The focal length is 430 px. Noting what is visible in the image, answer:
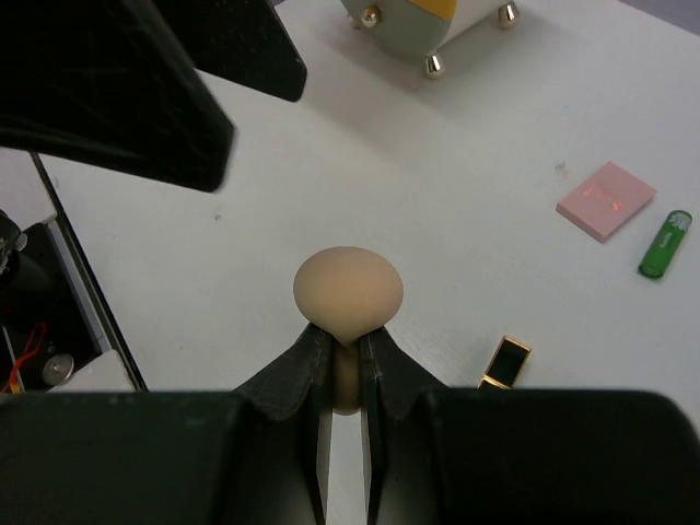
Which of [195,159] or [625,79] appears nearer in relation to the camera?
[195,159]

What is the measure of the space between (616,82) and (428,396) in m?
0.56

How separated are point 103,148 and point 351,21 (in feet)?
1.97

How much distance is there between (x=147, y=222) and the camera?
0.47 m

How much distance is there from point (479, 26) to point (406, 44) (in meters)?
0.13

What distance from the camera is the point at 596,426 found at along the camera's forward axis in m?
0.03

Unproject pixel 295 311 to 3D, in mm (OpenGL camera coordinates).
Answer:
(-46, -45, -391)

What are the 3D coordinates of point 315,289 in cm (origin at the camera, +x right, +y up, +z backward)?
(-0.9, -0.8, -12.2)

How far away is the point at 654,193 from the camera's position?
38.7 cm

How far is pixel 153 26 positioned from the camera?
0.210 feet

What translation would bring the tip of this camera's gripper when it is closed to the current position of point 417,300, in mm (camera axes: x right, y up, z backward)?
(62, -14, -231)

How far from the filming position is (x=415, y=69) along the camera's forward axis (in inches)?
20.69

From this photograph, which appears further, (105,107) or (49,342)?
(49,342)

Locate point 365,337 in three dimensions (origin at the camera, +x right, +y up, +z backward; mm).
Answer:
(5, -21, -118)

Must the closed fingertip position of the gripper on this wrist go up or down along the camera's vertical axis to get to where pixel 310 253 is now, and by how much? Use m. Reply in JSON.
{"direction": "up", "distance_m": 0.028}

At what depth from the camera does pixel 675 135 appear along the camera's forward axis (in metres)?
0.42

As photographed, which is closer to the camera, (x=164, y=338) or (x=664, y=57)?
(x=164, y=338)

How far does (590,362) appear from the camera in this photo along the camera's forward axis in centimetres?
33.4

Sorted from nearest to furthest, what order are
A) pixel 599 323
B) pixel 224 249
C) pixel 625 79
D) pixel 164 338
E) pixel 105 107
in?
pixel 105 107 → pixel 599 323 → pixel 164 338 → pixel 224 249 → pixel 625 79

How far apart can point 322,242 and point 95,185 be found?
29.5 centimetres

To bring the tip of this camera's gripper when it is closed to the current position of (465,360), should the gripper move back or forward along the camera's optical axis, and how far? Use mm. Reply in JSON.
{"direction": "forward", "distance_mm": 200}

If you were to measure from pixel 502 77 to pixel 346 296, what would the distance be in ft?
1.57

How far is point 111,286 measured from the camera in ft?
1.42

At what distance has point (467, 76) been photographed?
0.51 meters

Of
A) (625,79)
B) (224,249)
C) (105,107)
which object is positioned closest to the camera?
(105,107)

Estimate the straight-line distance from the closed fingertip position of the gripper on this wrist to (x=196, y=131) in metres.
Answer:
0.09

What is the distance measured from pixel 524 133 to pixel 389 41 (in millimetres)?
197
